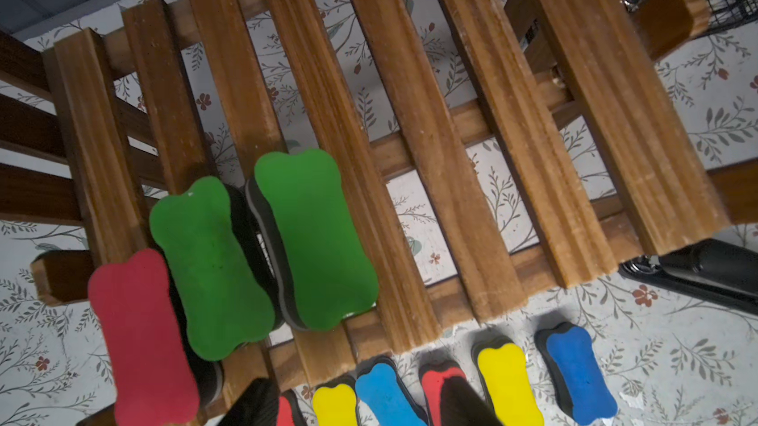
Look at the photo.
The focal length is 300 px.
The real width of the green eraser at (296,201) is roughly 3.8 centimeters.
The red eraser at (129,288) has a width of 3.3 centimeters.
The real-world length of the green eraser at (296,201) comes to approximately 7.1 centimeters.
